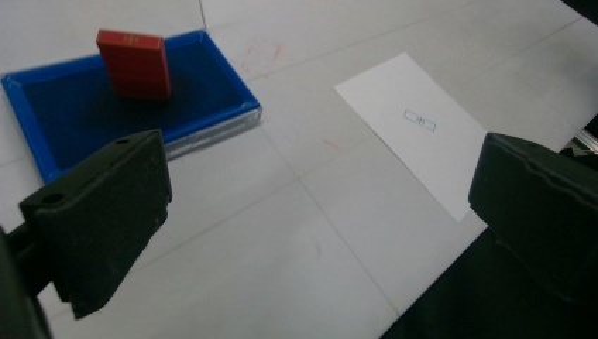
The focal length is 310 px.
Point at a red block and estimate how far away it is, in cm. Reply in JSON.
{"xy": [131, 51], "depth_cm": 16.6}
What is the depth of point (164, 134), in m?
0.188
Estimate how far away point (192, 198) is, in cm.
18.8
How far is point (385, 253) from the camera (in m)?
0.201
